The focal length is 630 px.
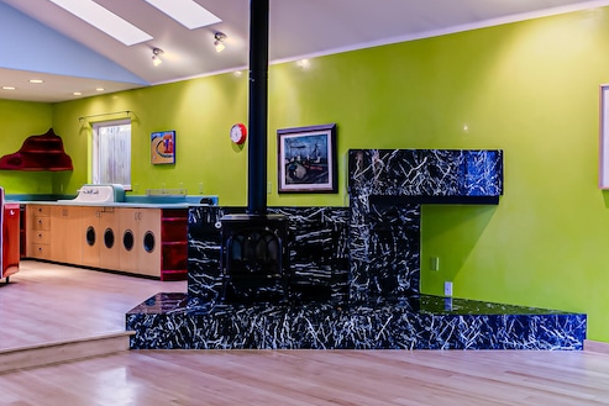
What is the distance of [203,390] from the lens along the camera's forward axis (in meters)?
3.62

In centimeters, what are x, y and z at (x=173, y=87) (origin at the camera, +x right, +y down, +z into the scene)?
(-161, -144, 784)

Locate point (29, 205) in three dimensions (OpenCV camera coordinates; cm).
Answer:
(-376, 3, 878)

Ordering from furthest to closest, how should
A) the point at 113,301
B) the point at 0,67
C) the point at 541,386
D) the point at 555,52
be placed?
the point at 0,67, the point at 113,301, the point at 555,52, the point at 541,386

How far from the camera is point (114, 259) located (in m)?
7.51

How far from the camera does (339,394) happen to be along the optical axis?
11.6ft

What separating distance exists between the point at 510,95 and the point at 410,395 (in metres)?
2.64

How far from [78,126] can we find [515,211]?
6820 mm

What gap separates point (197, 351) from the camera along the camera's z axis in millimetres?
4561

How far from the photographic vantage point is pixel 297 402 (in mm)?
3387

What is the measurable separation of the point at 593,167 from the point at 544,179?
379mm

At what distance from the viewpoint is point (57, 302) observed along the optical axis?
5.66 m

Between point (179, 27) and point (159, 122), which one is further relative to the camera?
point (159, 122)

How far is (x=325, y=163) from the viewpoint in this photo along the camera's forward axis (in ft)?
20.5

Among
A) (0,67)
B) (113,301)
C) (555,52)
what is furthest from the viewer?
(0,67)

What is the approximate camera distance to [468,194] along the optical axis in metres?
4.94

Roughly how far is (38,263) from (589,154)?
704 cm

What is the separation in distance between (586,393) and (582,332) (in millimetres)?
1081

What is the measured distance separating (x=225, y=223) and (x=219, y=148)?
2.61 meters

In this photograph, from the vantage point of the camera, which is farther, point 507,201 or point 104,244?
point 104,244

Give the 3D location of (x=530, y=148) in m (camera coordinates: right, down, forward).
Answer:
(1.77, -0.43, 4.86)

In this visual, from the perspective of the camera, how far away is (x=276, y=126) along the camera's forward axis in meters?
6.67

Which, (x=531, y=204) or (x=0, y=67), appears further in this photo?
(x=0, y=67)
